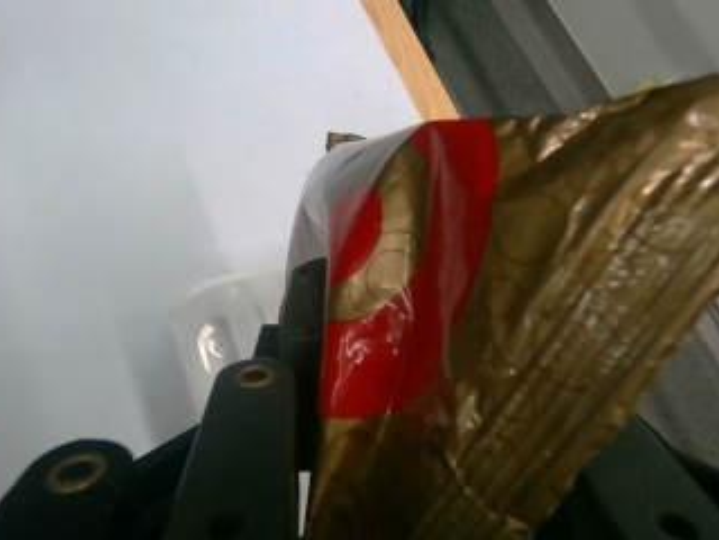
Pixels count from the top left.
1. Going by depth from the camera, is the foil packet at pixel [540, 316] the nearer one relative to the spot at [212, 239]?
yes
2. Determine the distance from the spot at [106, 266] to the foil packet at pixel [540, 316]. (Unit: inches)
about 12.3 inches
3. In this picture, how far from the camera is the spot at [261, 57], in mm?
about 414 millimetres
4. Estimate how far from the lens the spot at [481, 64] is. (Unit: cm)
about 149.3 centimetres
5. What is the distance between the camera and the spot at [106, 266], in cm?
about 30.9 centimetres
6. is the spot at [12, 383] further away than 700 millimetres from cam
no
